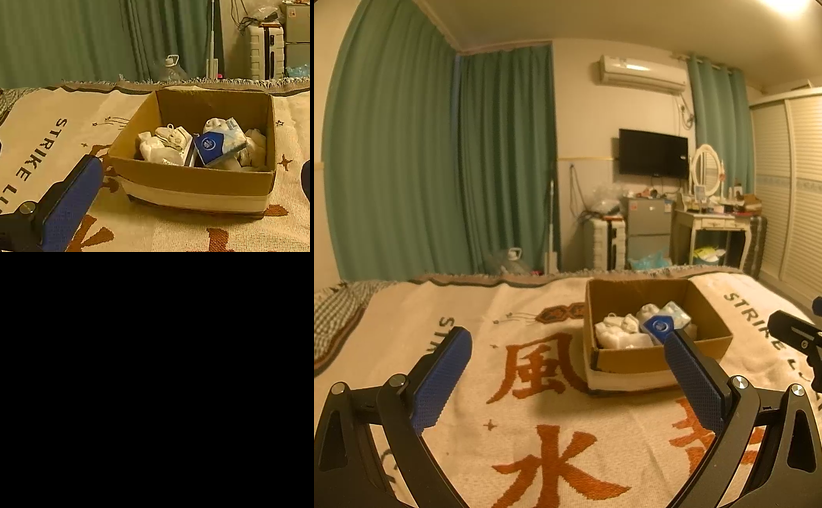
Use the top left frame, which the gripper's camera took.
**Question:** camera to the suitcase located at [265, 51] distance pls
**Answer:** 1555 millimeters, roughly.

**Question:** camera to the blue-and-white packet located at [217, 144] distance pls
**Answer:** 344 millimeters, roughly.

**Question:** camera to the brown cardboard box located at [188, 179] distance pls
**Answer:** 286 millimeters, roughly.

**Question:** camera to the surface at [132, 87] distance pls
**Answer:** 718 millimeters, roughly.

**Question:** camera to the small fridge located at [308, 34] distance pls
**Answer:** 1399 millimeters, roughly.

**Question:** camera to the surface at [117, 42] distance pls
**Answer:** 2054 millimeters, roughly.

